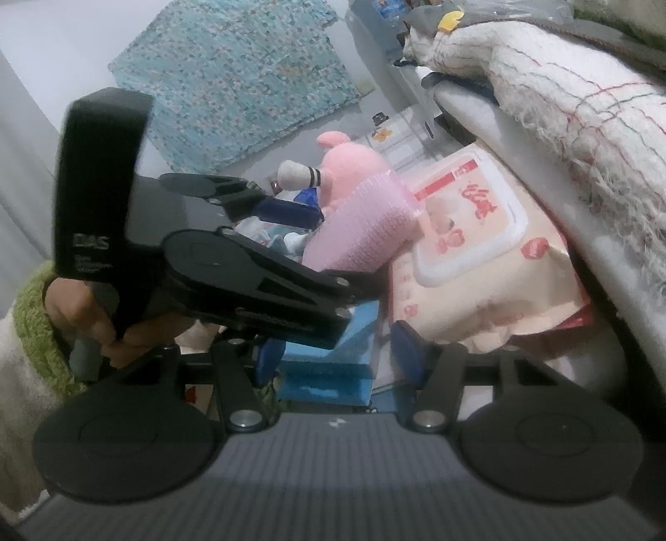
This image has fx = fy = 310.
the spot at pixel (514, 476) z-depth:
39 mm
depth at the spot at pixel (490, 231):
157 mm
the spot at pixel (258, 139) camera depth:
1604 mm
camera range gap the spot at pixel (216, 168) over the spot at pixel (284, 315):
1563 mm
